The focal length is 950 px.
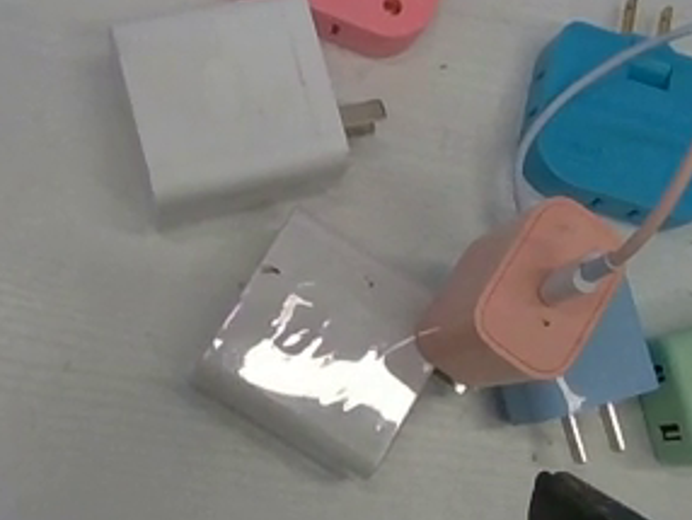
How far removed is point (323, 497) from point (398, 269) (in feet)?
0.235

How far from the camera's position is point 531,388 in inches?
10.39

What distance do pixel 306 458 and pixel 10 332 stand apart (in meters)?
0.091

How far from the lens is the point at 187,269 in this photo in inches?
10.83

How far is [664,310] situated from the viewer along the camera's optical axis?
11.98 inches

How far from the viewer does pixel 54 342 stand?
263mm

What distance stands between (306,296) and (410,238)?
52 mm

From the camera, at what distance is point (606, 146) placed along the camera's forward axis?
11.57 inches

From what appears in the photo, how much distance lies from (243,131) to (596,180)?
0.361ft

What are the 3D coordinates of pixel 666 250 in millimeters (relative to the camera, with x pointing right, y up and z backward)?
(103, 3, -309)

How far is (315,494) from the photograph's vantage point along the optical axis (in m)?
0.268

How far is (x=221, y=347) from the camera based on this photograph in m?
0.245

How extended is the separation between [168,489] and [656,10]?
0.224m

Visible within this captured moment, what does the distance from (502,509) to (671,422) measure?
56 mm

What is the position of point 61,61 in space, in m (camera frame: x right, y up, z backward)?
(-0.084, 0.058, -0.281)

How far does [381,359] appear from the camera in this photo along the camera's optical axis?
9.93 inches

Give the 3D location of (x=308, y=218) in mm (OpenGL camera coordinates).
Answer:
(-10, 11, -259)

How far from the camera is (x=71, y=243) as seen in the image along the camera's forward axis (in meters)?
0.270
